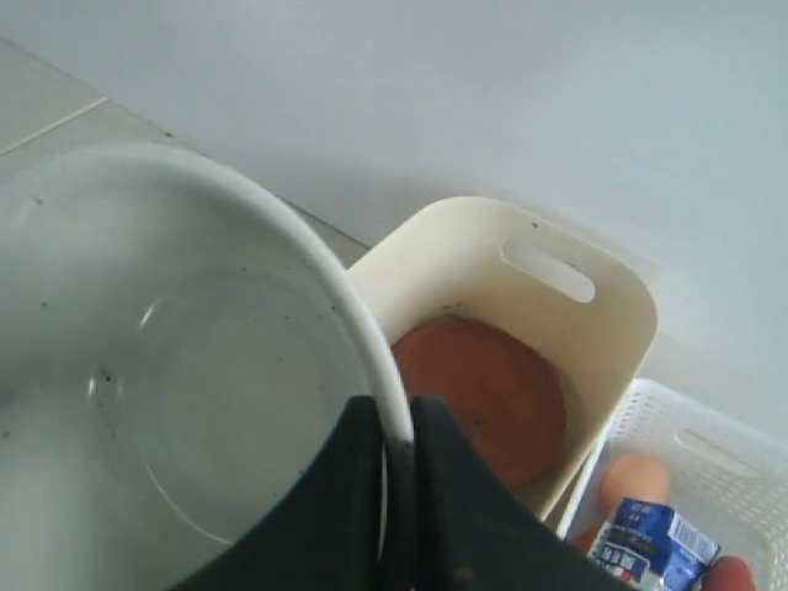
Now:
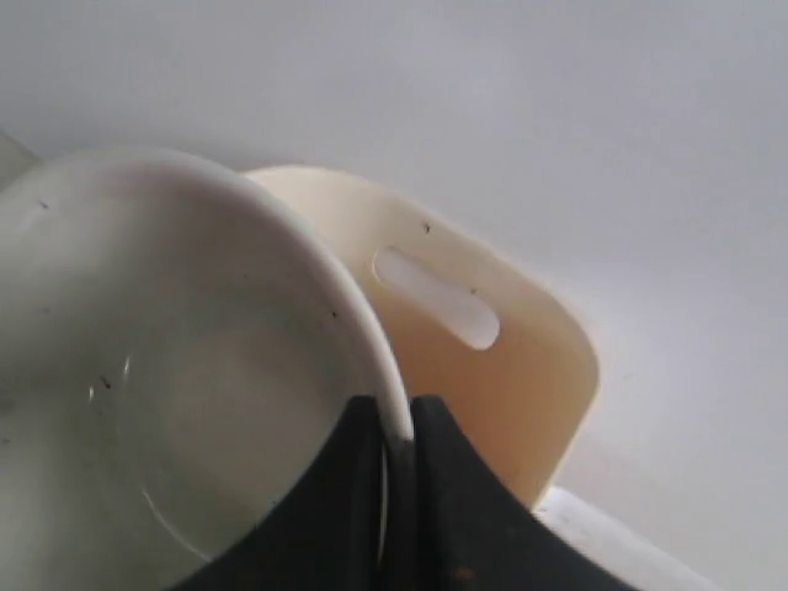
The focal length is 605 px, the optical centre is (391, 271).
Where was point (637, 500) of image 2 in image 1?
[708, 379]
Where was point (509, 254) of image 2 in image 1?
[594, 236]
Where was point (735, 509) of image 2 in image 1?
[772, 379]
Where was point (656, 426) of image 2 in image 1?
[711, 333]
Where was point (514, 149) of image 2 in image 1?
[585, 175]
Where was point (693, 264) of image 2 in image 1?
[713, 237]
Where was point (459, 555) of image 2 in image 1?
on the gripper
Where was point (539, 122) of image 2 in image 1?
[598, 159]
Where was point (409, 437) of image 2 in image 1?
on the gripper
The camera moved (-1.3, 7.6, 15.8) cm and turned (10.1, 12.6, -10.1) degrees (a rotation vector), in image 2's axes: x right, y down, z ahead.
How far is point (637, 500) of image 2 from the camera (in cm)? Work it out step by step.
In image 1: (708, 379)
Lens distortion: small
Without the rotation = (708, 379) rotated by (-10.1, -12.6, 10.1) degrees = (534, 522)
Disparity in x = 534 - 637 = -103 px
Pixels from centre = 534 - 391 = 143 px
Depth = (focal length · move right - pixels from centre · move ahead) / disparity = (605 · (-1.3) - 143 · 15.8) / (-103) = (-786.5 - 2259.4) / (-103) = -3045.9 / (-103) = 29.6 cm
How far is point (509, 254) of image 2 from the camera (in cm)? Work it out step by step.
In image 1: (594, 236)
Lens distortion: small
Without the rotation = (594, 236) rotated by (-10.1, -12.6, 10.1) degrees = (449, 365)
Disparity in y = 365 - 254 = 111 px
Pixels from centre = 365 - 271 = 94 px
Depth = (focal length · move down - pixels from centre · move ahead) / disparity = (605 · 7.6 - 94 · 15.8) / 111 = (4598 - 1485.2) / 111 = 3112.8 / 111 = 28.0 cm
